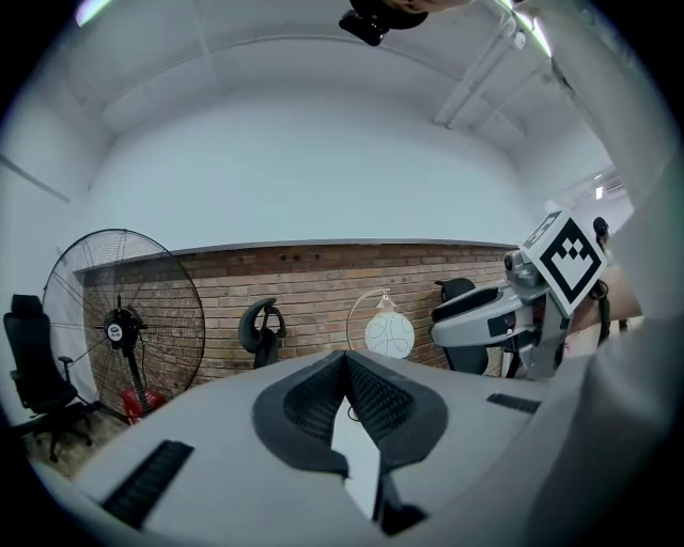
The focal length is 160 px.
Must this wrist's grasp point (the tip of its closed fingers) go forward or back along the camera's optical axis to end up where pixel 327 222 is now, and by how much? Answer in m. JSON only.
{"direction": "forward", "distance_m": 0.689}

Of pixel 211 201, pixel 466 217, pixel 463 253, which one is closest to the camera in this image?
pixel 211 201

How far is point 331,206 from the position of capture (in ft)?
2.672

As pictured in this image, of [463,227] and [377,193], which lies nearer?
[377,193]

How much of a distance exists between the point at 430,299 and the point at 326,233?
2.640 feet

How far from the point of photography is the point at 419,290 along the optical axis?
1.010 metres

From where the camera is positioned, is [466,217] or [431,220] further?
[466,217]

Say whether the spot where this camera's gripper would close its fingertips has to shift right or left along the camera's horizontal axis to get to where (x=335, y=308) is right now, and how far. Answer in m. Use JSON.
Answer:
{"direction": "left", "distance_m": 0.068}

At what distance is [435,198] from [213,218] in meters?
1.376

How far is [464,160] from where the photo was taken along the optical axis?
1.160m

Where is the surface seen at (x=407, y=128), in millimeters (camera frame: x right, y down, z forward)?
(523, -1221, 1044)

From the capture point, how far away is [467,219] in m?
1.039

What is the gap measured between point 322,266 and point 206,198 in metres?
0.777

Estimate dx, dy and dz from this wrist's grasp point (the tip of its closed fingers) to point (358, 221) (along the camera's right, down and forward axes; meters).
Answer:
(0.060, -0.325, 0.725)

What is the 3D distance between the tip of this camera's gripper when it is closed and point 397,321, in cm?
30.3

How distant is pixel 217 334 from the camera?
722 mm

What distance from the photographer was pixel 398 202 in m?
0.905

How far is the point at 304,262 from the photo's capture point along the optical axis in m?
0.886

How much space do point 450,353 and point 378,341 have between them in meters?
0.643

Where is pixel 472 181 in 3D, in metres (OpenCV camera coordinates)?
(1.172, -0.846, 1.139)

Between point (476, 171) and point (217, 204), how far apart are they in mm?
2150

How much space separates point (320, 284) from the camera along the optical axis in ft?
2.905

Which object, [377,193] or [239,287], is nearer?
[239,287]

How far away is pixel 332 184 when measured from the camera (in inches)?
32.79

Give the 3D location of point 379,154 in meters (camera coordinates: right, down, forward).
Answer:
(0.229, -0.798, 0.931)

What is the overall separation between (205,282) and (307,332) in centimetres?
65.6

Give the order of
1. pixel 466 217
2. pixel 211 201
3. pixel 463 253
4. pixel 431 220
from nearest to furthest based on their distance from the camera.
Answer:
pixel 211 201 → pixel 431 220 → pixel 466 217 → pixel 463 253
